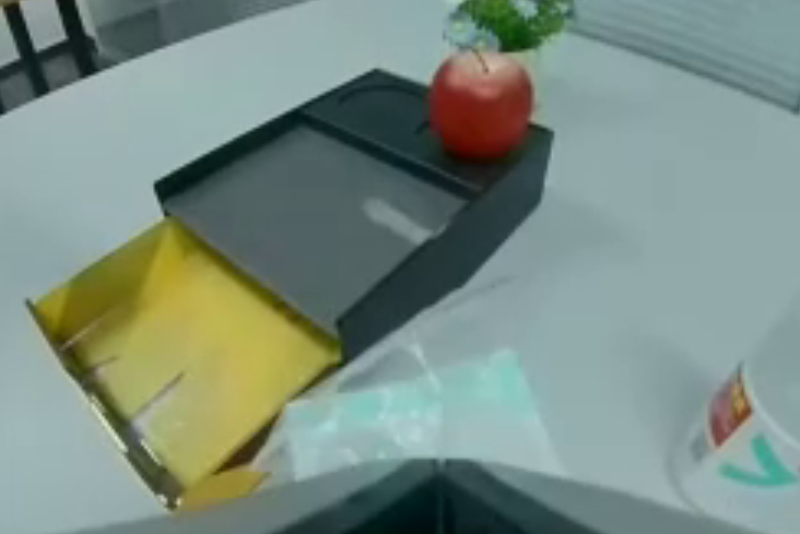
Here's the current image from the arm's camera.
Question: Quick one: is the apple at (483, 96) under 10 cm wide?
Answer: yes

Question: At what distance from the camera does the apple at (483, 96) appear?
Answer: 33.7 cm

